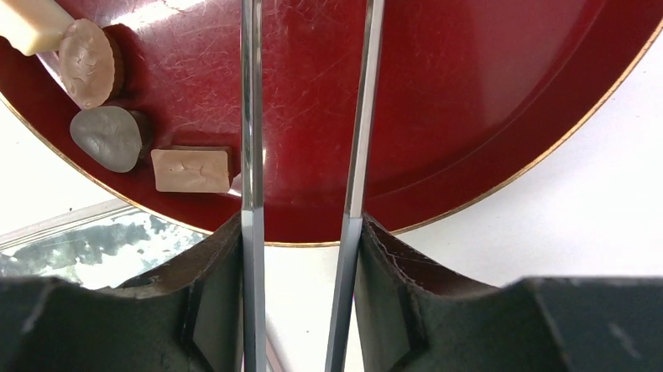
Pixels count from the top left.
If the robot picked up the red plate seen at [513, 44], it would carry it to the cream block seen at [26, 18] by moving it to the left in the frame.
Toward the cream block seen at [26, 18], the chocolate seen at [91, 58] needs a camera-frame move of 2 cm to the left, 1 cm up and 1 cm back.
